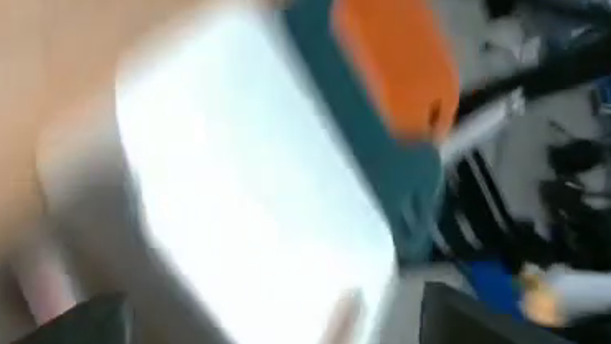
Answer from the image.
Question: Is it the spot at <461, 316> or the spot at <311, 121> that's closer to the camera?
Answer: The spot at <461, 316>.

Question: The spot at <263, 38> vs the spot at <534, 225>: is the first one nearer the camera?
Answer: Yep.

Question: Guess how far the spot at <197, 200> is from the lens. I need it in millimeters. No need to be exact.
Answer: 268 millimeters.

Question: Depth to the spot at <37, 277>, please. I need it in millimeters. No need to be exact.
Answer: 230 millimeters.

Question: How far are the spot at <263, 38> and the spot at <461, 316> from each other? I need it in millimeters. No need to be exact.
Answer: 242 millimeters.

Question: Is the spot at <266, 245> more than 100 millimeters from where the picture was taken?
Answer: Yep.

